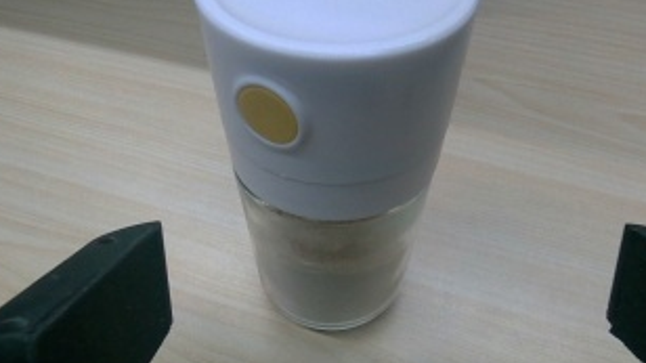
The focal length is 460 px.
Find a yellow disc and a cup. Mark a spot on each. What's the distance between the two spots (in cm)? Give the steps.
Yellow disc: pixel (267, 114), depth ≈ 11.0 cm
Cup: pixel (334, 32), depth ≈ 10.0 cm
Difference across the image ≈ 2.3 cm
Depth difference = 11.0 − 10.0 = 1.0 cm
Total distance = √(difference across the image² + depth difference²) = √(2.3² + 1.0²) = 2.5 cm
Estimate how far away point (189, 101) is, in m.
0.315
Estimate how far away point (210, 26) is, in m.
0.104
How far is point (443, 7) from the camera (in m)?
0.108
